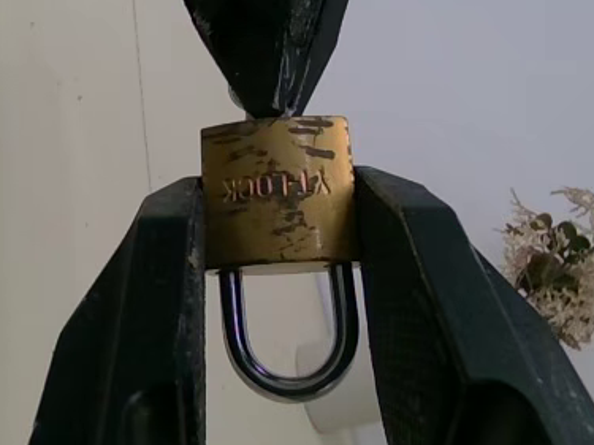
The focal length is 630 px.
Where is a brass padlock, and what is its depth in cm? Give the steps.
Location: (276, 174)
Endpoints: (275, 119), (287, 399)
Size in the image = sqrt((287 - 275)^2 + (399 - 119)^2) = 280 px
Physical size: about 4.3 cm
Distance = focal length * physical size / size in the image = 630 * 4.3 / 280 = 9.7 cm
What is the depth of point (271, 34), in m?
0.105
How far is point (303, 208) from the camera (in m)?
0.093
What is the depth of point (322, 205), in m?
0.093
